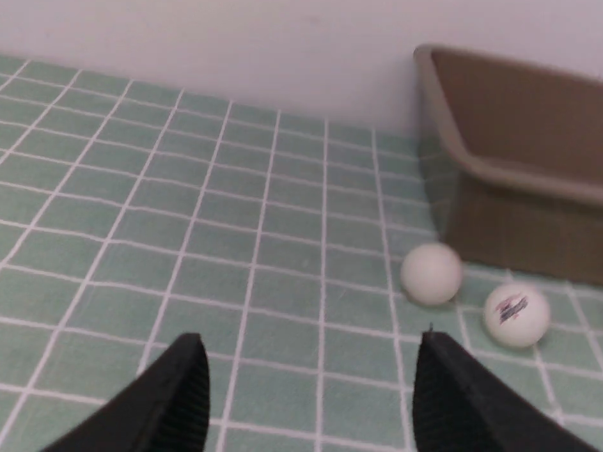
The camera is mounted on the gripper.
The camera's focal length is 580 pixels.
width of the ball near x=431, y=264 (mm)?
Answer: 40 mm
